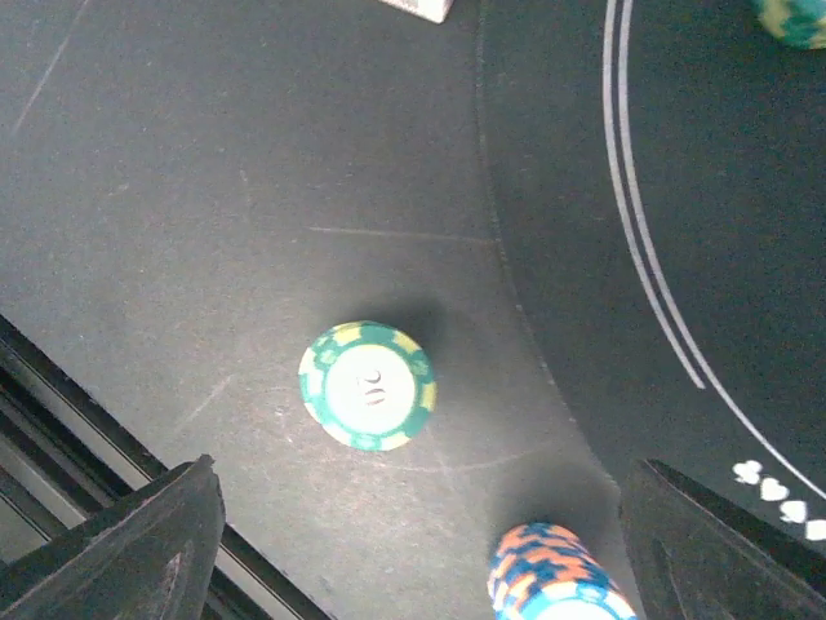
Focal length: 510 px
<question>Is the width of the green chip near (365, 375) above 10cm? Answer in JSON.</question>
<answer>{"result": false}</answer>
